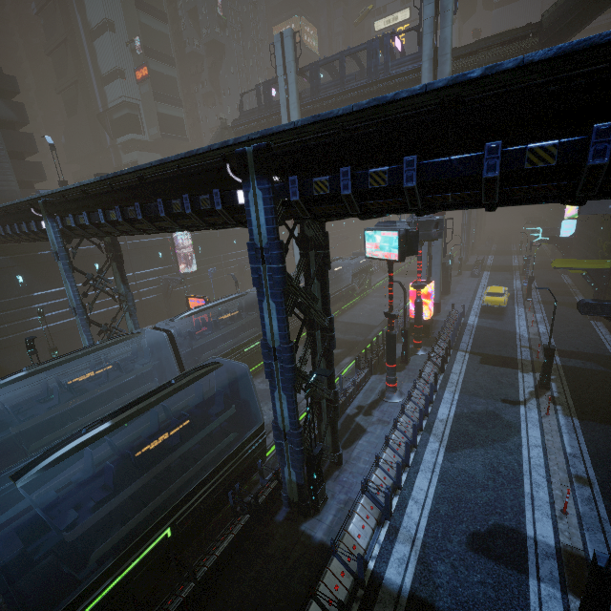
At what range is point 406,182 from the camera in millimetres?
5871

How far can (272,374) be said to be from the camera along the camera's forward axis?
9586mm

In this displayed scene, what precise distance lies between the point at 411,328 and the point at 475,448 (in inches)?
487

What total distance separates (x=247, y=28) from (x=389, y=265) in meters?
72.0

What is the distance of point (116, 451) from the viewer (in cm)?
953

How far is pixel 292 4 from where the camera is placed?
7538 cm

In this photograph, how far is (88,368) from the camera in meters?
24.5

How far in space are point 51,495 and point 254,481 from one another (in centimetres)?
764

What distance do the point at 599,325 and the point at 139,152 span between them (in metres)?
62.6

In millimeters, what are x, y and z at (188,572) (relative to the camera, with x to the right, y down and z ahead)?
(-3293, 7513, 8602)

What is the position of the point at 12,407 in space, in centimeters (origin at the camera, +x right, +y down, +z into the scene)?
(-1223, 425, 1277)

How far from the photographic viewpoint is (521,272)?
42.1 meters

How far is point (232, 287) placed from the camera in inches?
1724

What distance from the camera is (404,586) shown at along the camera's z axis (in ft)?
28.4

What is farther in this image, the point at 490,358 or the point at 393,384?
the point at 490,358

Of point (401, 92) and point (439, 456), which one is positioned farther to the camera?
point (439, 456)

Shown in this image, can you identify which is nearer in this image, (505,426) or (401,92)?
(401,92)

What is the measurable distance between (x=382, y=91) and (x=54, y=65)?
210ft

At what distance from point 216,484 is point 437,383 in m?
13.3

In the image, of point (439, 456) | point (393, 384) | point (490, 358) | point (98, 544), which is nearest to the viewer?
point (98, 544)

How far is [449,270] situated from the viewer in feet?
112

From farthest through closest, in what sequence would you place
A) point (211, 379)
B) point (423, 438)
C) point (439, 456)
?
point (211, 379) → point (423, 438) → point (439, 456)

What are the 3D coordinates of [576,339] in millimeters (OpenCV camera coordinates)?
(19532, 2446, 22047)
